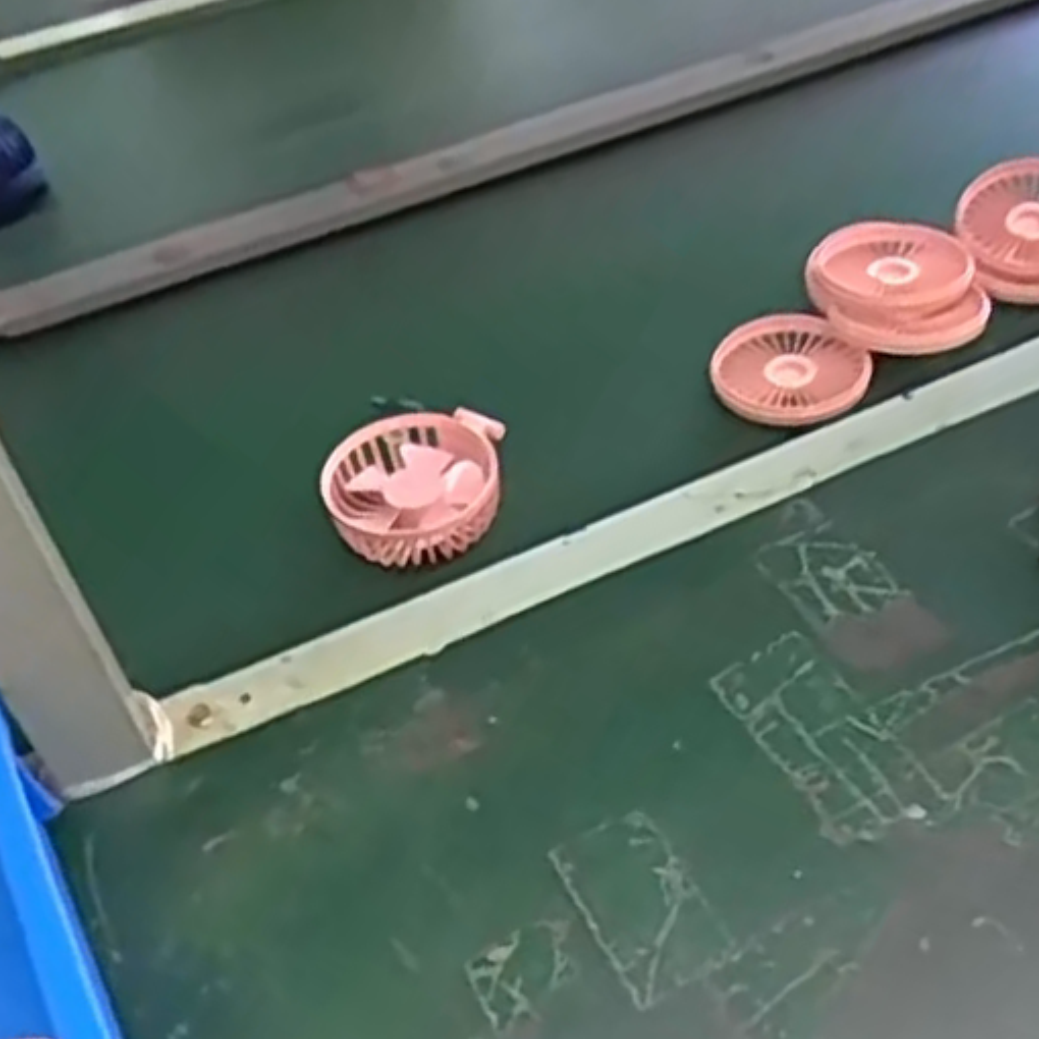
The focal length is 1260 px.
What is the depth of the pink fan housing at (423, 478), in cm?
66.0
